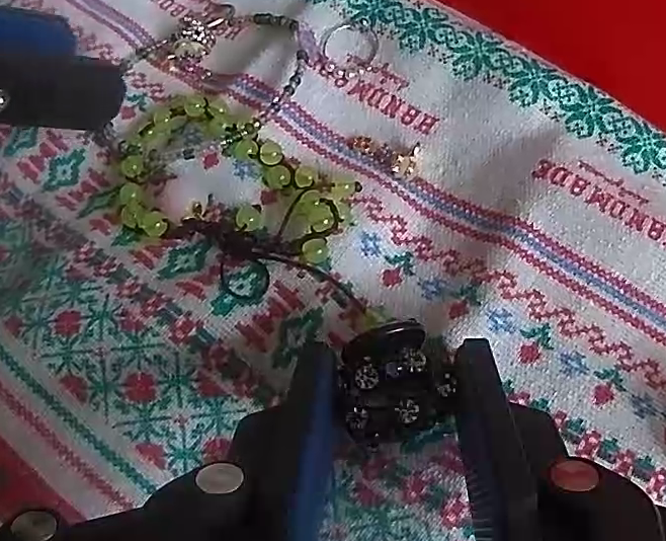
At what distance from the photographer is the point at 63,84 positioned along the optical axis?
0.441 feet

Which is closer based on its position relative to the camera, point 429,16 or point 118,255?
point 118,255

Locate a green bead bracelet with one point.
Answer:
(222, 178)

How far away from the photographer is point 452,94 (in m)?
0.160

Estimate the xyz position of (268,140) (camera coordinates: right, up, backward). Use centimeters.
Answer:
(-1.7, 3.3, -15.9)

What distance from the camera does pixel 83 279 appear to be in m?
0.141

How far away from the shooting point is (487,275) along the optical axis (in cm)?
14.0

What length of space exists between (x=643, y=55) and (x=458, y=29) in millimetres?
54

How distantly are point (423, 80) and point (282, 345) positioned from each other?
0.081 meters

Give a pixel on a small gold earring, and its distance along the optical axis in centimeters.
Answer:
(389, 156), 15.6 centimeters

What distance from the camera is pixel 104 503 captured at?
0.116 metres

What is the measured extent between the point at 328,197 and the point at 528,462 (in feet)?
0.281

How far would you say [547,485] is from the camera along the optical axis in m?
0.076

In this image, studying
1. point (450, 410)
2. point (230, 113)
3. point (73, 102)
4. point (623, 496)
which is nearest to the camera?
point (623, 496)

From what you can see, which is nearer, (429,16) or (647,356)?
(647,356)

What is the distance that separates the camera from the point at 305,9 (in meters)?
0.175

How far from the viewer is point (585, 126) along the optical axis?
15.2 centimetres

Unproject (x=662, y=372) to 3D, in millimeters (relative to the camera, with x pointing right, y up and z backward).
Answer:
(73, -24, -125)

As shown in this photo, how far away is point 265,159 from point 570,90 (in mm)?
84
